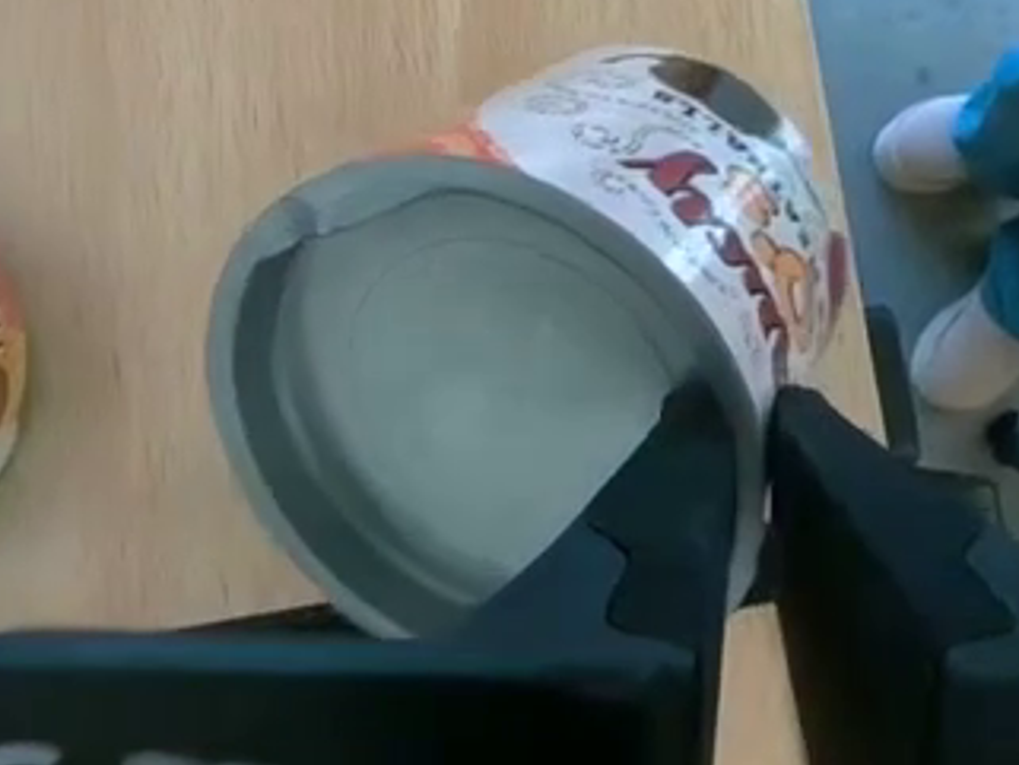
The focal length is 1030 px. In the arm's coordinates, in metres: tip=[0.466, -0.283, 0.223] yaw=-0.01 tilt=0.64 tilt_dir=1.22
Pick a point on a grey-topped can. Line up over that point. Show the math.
Grey-topped can: at (525, 360)
Spot straight below the gripper: (603, 466)
Gap right in the image ~ -0.020 m
Gap up in the image ~ 0.010 m
Image right, in the arm's axes = (cos(yaw), sin(yaw)) = (cos(-0.01), sin(-0.01)) = (1.000, -0.010)
Image up, in the arm's axes = (-sin(yaw), cos(yaw)) = (0.010, 1.000)
Move = gap right * image right + gap up * image up = -0.020 * (1.000, -0.010) + 0.010 * (0.010, 1.000) = (-0.020, 0.010) m
Goal = tip + move = (0.466, -0.283) + (-0.020, 0.010) = (0.446, -0.273) m
Length of the move = sqrt((-0.020)**2 + 0.010**2) = 0.022 m
Already lined up (within 0.02 m)? 0.022 >= 0.02, so no
